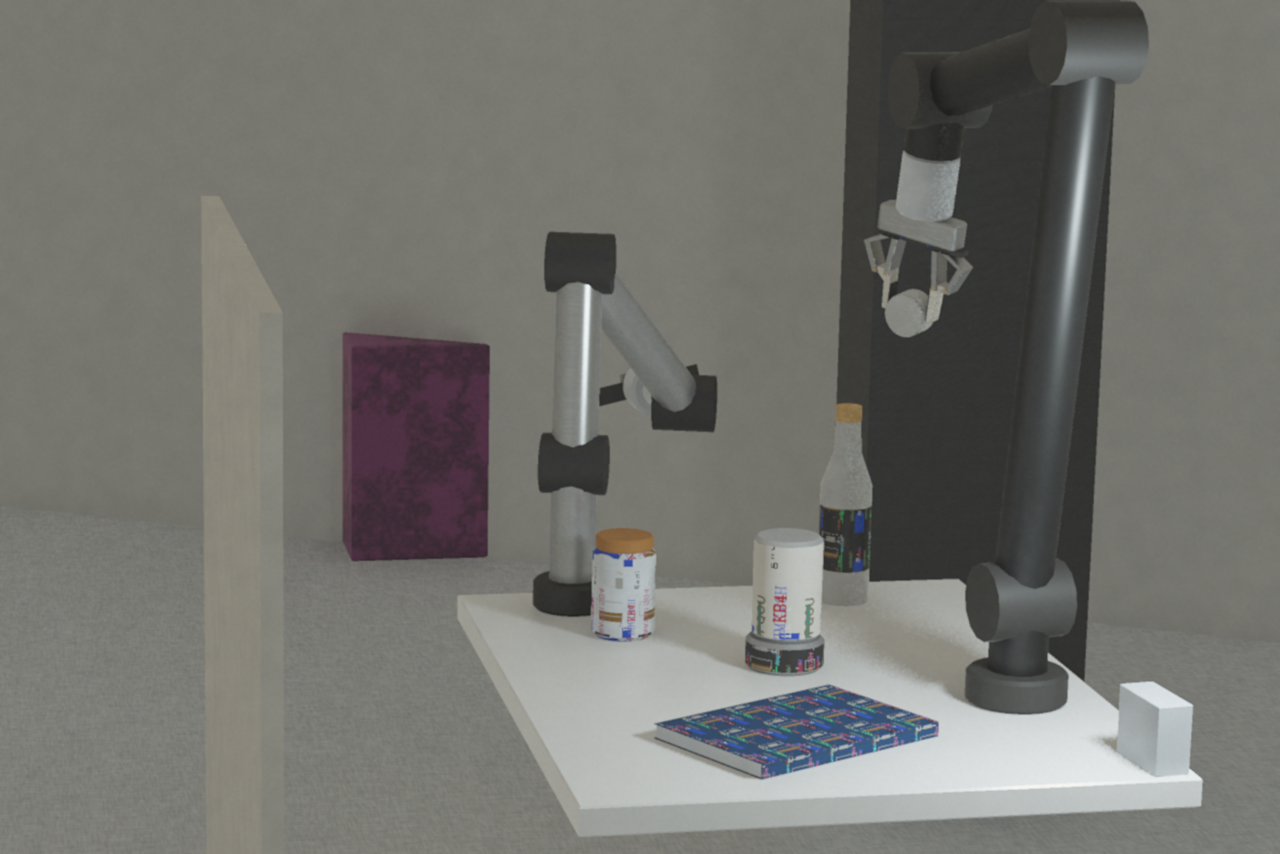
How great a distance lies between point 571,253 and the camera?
342.4cm

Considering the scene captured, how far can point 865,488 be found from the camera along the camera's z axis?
351.9cm

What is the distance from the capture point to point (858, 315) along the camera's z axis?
4.62m

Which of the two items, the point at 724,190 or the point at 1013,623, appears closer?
the point at 1013,623

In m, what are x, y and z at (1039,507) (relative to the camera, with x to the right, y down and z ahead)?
(0.404, 0.081, 3.087)

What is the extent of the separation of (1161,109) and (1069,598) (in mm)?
2657

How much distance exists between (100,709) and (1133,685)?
2.59m

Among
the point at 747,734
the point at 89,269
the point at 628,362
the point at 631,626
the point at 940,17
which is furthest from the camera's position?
the point at 89,269

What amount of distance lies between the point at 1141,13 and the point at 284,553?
3582 millimetres

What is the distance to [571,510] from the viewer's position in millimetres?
3458

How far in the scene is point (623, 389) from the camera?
12.706 ft

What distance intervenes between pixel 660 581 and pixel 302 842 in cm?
168.3

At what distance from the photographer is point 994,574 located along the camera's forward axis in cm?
311.5

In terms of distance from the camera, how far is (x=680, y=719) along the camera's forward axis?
3034 millimetres

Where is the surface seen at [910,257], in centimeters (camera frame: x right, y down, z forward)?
(40.3, -25.2, 454.0)

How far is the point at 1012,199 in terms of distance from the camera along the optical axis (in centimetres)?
455.4

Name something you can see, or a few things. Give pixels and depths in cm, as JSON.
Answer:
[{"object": "can", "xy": [787, 585], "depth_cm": 323.0}, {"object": "jar", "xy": [623, 585], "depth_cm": 334.9}]

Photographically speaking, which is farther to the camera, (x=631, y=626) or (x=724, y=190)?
(x=724, y=190)
